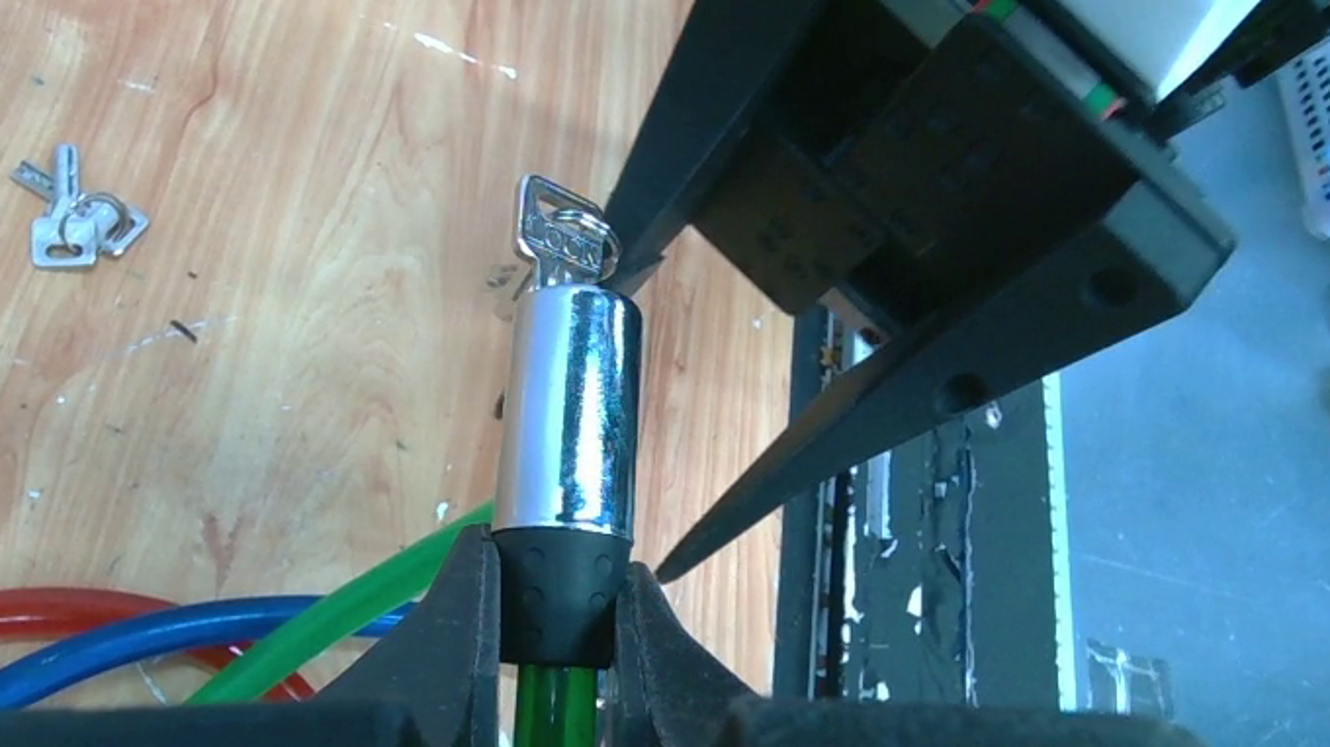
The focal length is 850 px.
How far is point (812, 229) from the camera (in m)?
0.190
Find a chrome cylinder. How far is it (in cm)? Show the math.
Position in the image: (577, 331)
Edge pixels: (563, 527), (584, 285)
Size in the image = sqrt((584 - 563)^2 + (527 - 285)^2) = 243 px
Real size ≈ 3.8 cm
Depth = focal length * real size / size in the image = 850 * 3.8 / 243 = 13.3 cm
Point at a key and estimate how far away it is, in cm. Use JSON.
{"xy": [59, 233], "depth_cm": 25.3}
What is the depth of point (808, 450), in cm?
18.1
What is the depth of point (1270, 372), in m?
0.514
